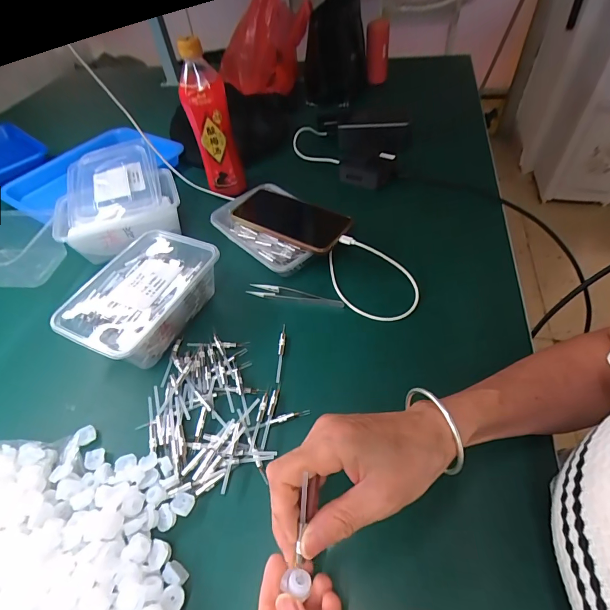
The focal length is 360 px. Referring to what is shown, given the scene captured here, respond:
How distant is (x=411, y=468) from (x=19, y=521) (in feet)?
1.03

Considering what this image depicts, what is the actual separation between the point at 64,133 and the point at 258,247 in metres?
1.07

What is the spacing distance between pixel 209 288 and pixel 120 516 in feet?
0.87

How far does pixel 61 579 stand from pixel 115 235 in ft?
1.30

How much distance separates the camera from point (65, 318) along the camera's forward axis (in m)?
0.39

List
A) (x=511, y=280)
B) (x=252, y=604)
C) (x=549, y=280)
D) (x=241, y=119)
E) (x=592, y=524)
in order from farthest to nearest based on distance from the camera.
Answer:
(x=549, y=280) → (x=241, y=119) → (x=511, y=280) → (x=252, y=604) → (x=592, y=524)

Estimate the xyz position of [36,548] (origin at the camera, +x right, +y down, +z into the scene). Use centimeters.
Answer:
(-20.9, 18.9, 28.2)

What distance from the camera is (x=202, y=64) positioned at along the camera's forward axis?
0.50 meters

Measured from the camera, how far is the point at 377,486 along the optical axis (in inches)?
8.59

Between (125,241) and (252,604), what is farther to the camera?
(125,241)

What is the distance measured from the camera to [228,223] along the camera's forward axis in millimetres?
525

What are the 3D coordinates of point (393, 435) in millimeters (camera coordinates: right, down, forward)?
(56, 83, 231)

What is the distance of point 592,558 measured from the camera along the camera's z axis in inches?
7.62

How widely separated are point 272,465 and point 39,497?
9.17 inches

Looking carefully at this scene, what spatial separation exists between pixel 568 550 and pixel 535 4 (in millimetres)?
2678

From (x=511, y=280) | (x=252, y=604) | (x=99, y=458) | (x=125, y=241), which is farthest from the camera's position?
(x=125, y=241)

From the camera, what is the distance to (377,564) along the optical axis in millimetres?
285

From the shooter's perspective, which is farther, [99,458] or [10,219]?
[10,219]

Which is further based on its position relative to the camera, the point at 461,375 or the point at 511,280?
the point at 511,280

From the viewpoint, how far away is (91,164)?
0.58 metres

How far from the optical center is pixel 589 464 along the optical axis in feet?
0.71

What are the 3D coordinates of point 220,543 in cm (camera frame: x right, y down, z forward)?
(-6.9, 19.4, 29.6)

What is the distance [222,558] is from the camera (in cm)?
28.9
